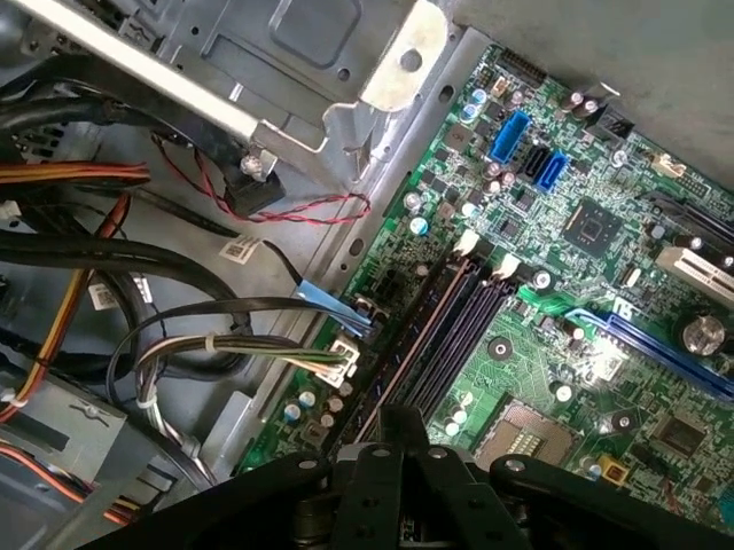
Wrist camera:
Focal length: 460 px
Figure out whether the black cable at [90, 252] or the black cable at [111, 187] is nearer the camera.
The black cable at [90, 252]
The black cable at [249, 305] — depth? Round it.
0.18 m
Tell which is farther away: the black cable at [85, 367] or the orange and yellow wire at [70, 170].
The black cable
